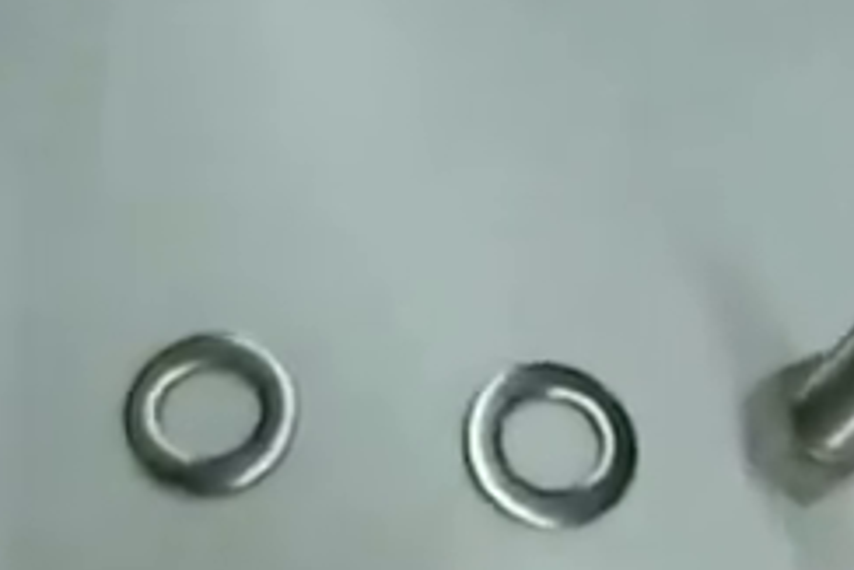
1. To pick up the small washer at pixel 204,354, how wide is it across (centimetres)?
3.6 centimetres
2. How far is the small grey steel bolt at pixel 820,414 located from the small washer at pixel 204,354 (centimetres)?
12.8 centimetres
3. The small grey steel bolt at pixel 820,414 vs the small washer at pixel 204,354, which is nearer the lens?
the small grey steel bolt
